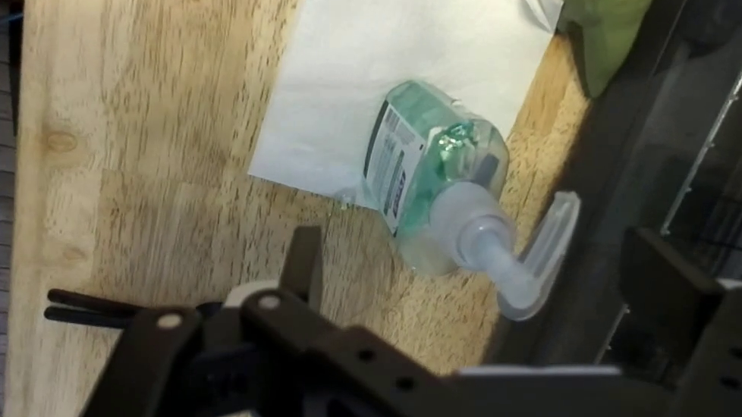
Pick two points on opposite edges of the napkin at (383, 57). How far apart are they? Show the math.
Physical span ≈ 14.2 cm
Edges: (294, 29), (523, 101)
Apparent span = √((523 - 294)² + (101 - 29)²) = 240 px
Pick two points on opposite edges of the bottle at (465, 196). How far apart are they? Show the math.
Physical span ≈ 6.9 cm
Edges: (428, 273), (498, 131)
Apparent span = √((498 - 428)² + (273 - 131)²) = 158 px
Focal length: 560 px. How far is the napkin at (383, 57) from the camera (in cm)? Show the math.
Distance = focal length · physical span / apparent span = 560 · 14.2 / 240 = 33.1 cm
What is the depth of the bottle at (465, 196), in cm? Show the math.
Distance = focal length · physical span / apparent span = 560 · 6.9 / 158 = 24.5 cm
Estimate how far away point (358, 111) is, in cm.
32.1
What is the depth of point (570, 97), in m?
0.34
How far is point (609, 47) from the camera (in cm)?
29.5
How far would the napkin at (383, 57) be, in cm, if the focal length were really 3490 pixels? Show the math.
Distance = focal length · physical span / apparent span = 3490 · 14.2 / 240 = 206.5 cm
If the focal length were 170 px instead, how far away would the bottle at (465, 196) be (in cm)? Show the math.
Distance = focal length · physical span / apparent span = 170 · 6.9 / 158 = 7.4 cm
